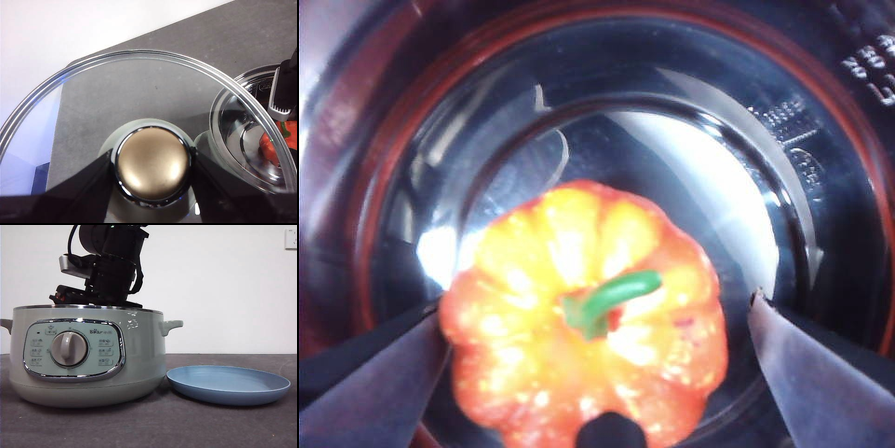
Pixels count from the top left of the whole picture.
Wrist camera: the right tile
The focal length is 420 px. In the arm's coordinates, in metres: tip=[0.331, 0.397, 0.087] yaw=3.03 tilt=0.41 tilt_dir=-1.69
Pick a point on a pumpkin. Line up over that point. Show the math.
Pumpkin: pixel (583, 318)
Spot straight below the gripper: (603, 304)
Error right in the image ≈ -0.004 m
Error up in the image ≈ 0.004 m
Image right, in the arm's axes = (cos(yaw), sin(yaw)) = (cos(3.03), sin(3.03)) = (-0.994, 0.111)
Image up, in the arm's axes = (-sin(yaw), cos(yaw)) = (-0.111, -0.994)
Move = error right · image right + error up · image up = -0.004 · (-0.994, 0.111) + 0.004 · (-0.111, -0.994) = (0.004, -0.004) m
Goal = tip + move = (0.331, 0.397) + (0.004, -0.004) = (0.335, 0.393) m
Distance to move = √(0.004² + (-0.004)²) = 0.006 m
Lined up already (within 0.02 m)? 0.006 < 0.02, so yes
